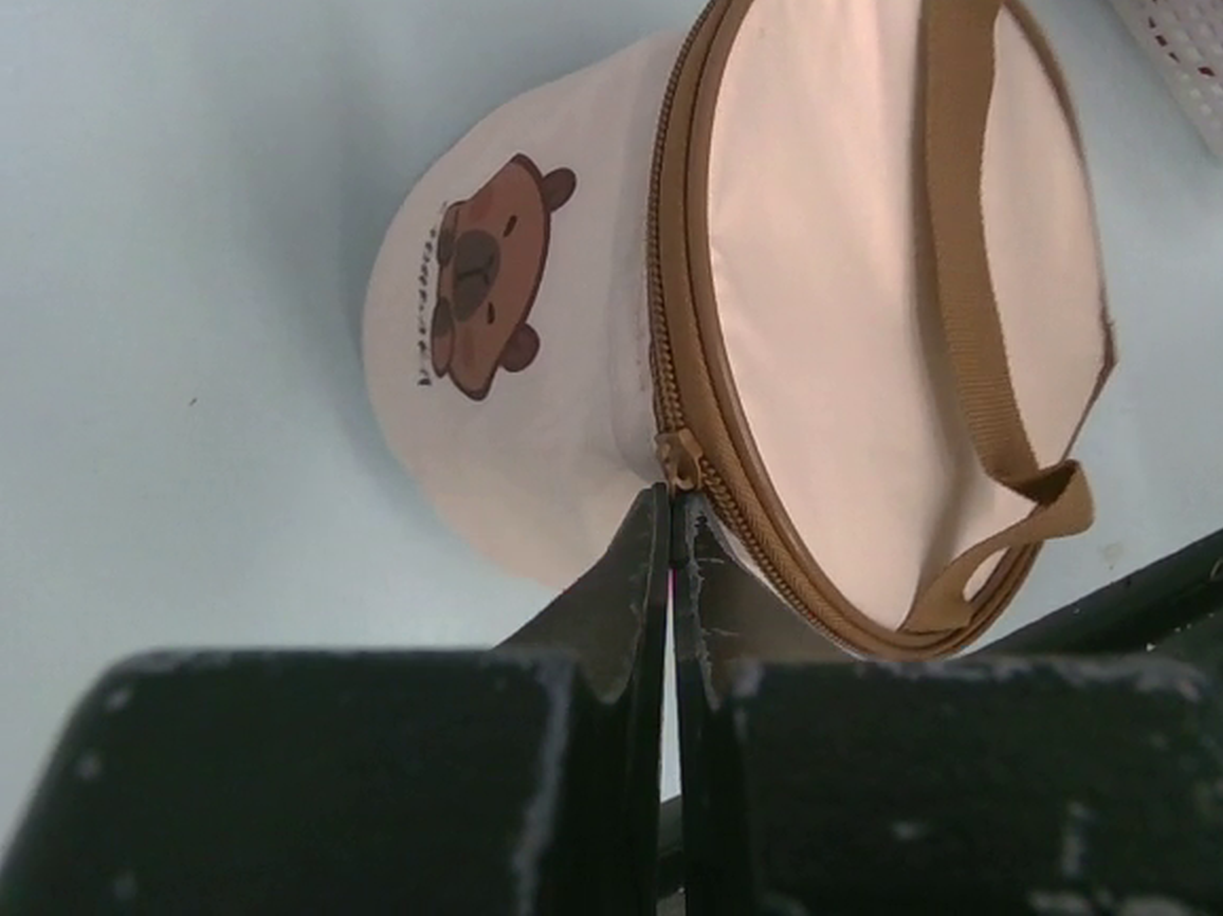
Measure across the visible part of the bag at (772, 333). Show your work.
Actual span: about 15.1 cm
Opposite edges: (607, 59), (961, 646)
Apparent span = sqrt((961 - 607)^2 + (646 - 59)^2) = 685 px
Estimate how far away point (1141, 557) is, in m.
0.427
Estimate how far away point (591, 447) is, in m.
0.175
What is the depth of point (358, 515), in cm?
30.1
